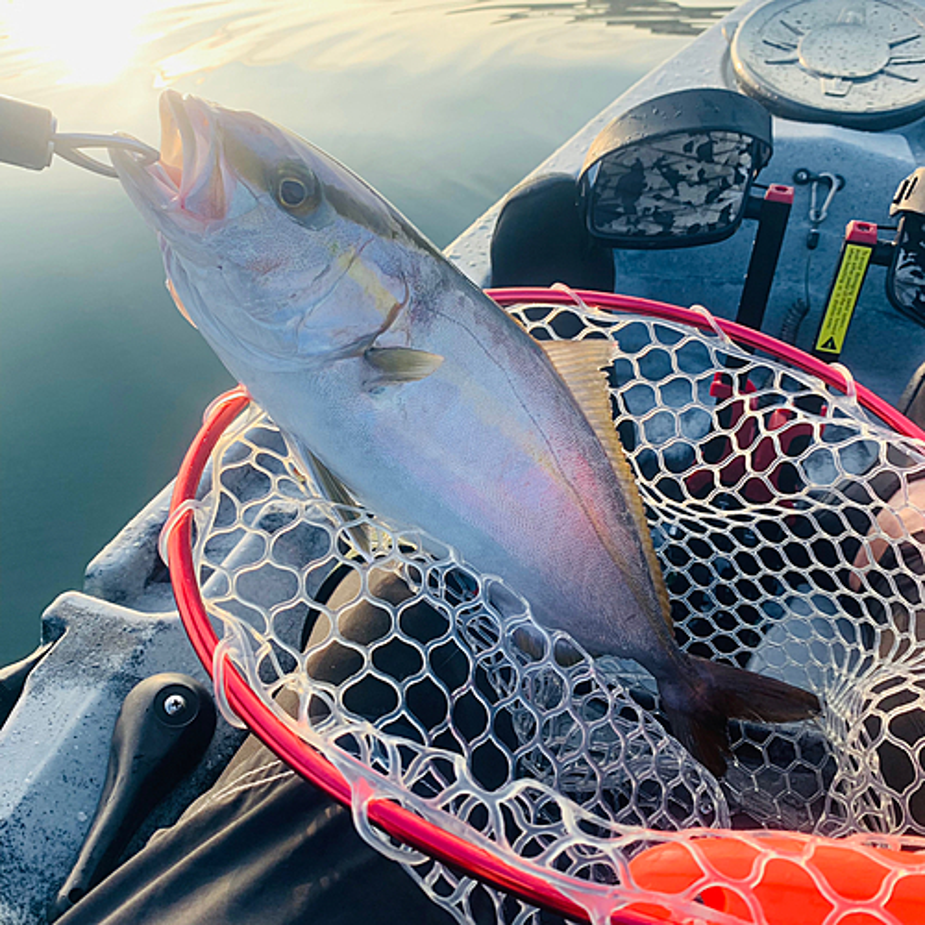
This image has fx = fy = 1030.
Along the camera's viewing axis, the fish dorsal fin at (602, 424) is 23 inches out.
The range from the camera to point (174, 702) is 25 inches.
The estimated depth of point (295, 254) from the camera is 20 inches.
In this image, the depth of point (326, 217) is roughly 21 inches.
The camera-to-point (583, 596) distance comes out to 23 inches.
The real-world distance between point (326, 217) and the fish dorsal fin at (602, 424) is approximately 8 inches.
